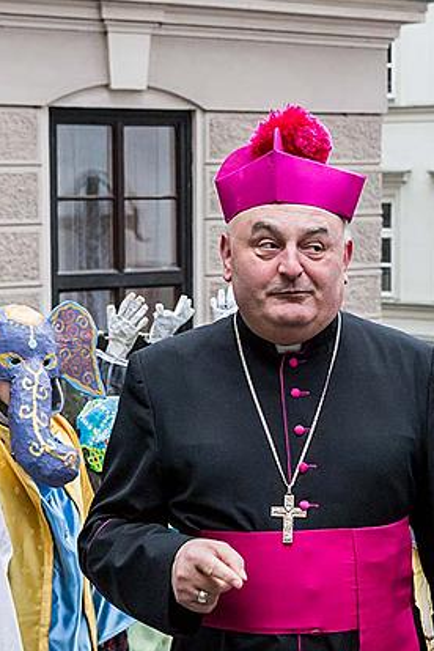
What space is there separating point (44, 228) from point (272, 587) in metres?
7.01

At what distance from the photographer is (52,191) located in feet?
33.4

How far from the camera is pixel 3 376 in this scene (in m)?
4.68

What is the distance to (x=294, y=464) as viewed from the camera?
10.5 ft

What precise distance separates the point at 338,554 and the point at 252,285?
472 mm

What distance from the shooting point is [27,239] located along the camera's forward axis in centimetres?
987

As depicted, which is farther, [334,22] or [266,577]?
[334,22]

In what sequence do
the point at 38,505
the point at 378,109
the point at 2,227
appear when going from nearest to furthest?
the point at 38,505
the point at 2,227
the point at 378,109

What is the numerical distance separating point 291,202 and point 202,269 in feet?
24.8

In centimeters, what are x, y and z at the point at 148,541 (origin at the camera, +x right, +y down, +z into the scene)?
(-11, 35, 312)

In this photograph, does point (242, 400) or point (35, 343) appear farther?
point (35, 343)

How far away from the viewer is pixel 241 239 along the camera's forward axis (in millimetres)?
3238

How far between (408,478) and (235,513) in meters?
0.31

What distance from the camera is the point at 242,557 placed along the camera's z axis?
3144 mm

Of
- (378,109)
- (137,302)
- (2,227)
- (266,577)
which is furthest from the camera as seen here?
(378,109)

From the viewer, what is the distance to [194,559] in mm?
2964

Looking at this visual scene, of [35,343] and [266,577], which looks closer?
[266,577]

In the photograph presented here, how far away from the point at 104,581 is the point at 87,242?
24.1 feet

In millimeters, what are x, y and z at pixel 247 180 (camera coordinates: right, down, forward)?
(52, -247, 3252)

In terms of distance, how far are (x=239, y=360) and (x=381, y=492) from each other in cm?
35

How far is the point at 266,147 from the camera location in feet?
10.7

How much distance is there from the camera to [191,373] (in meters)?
3.33

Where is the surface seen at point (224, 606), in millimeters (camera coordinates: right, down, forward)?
(12, 470, 3193)
